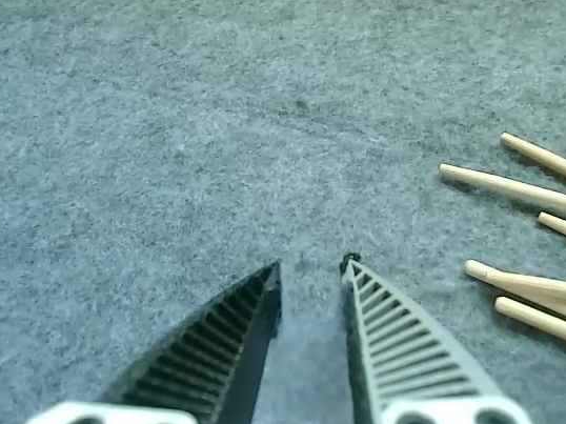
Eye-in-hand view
Looking through the camera, the surface at (498, 156) is about 19 cm away.
Looking through the camera, the surface at (447, 217) is about 19 cm away.
Looking through the camera, the surface at (204, 319) is about 11 cm away.
Looking through the camera, the surface at (53, 92) is about 27 cm away.
Looking through the camera, the surface at (152, 194) is about 22 cm away.
Looking through the camera, the surface at (8, 368) is about 20 cm away.
